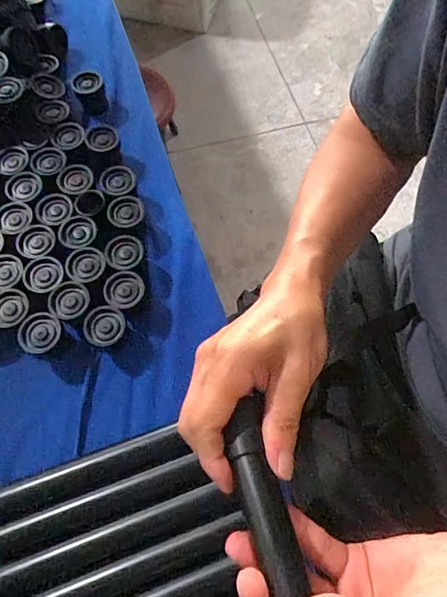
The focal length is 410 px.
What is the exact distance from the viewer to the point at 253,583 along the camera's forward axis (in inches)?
8.06

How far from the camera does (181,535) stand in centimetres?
30.0

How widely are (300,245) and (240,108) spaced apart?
3.694 feet

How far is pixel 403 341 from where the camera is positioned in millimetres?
387

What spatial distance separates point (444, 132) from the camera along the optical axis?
26.8 centimetres

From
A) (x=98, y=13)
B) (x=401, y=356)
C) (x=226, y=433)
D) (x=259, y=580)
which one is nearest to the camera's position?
(x=259, y=580)

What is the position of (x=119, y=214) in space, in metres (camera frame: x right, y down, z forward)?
(-0.099, -0.079, 0.385)

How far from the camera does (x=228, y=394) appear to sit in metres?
0.23

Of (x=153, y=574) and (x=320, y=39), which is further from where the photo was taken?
(x=320, y=39)

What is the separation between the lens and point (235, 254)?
1157mm

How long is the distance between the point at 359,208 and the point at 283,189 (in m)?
0.92

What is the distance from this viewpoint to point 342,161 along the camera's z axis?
0.35m

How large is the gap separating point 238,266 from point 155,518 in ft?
2.89

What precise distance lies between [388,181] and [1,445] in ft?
1.36

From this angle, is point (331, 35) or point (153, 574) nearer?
point (153, 574)

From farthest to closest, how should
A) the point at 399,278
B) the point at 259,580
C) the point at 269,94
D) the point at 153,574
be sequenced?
the point at 269,94 > the point at 399,278 > the point at 153,574 > the point at 259,580

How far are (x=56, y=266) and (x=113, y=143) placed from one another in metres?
0.14

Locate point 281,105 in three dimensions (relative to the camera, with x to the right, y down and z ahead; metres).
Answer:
(0.189, -0.632, 1.329)

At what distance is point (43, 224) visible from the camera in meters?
0.38

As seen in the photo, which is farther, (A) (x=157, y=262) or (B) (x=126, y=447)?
(A) (x=157, y=262)

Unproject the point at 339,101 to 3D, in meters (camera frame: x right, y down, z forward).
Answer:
(0.389, -0.658, 1.356)

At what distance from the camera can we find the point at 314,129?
131.3cm

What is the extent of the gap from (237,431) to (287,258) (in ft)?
0.44
